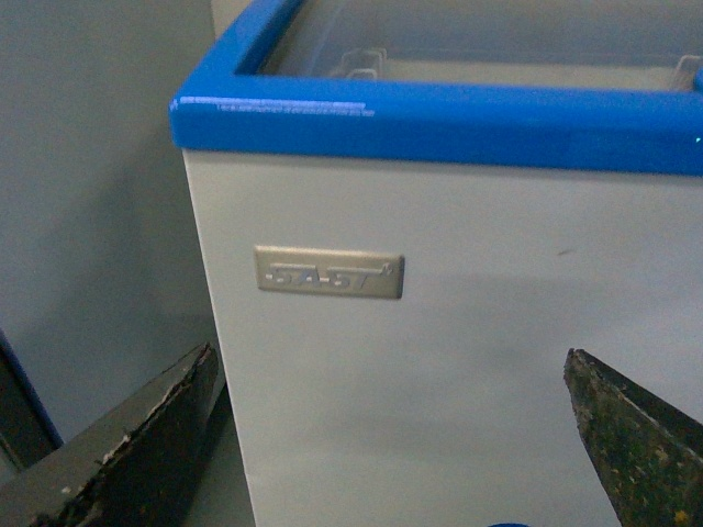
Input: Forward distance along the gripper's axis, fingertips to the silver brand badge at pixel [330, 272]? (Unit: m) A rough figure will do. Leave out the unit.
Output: 0.12
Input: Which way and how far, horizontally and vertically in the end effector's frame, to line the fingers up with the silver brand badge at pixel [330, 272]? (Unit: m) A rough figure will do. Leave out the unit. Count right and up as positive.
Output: (-0.02, -0.05)
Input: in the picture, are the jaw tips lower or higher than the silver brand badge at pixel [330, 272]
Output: lower
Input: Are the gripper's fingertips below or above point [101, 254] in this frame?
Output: below
